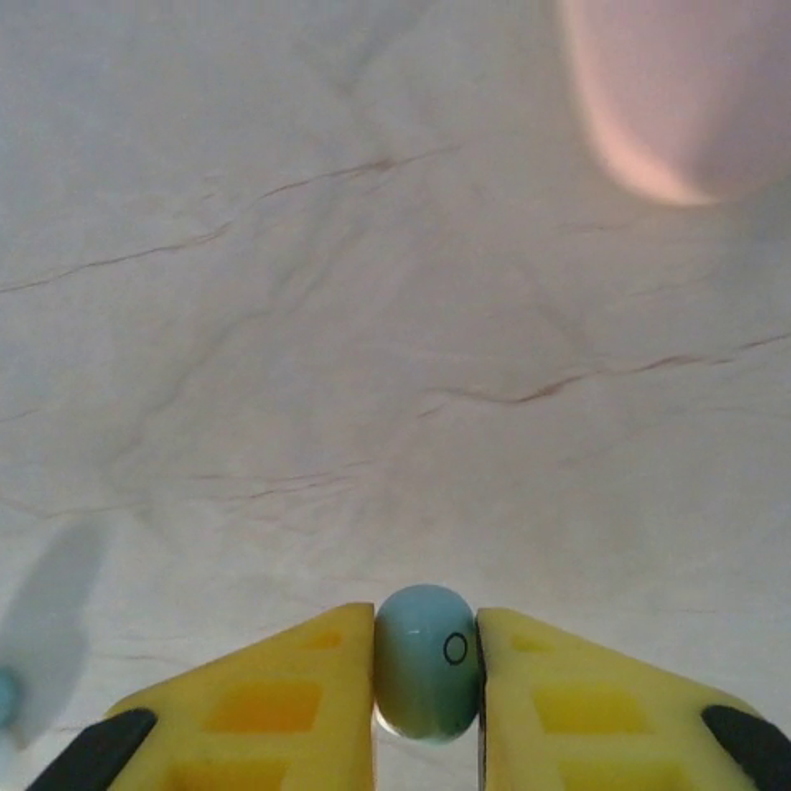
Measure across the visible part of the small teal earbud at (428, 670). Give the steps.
Real size ≈ 2.0 cm
Edge pixels: (428, 585), (428, 740)
Size in pixels = 740 − 585 = 155 px
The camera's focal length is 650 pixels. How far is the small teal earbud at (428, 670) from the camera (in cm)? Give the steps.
Distance from the camera = focal length × real size / size in pixels = 650 × 2.0 / 155 = 8.4 cm
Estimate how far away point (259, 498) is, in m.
0.135
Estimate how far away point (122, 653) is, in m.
0.143
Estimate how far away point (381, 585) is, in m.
0.132
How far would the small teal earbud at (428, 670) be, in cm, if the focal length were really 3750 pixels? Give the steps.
Distance from the camera = focal length × real size / size in pixels = 3750 × 2.0 / 155 = 48.4 cm
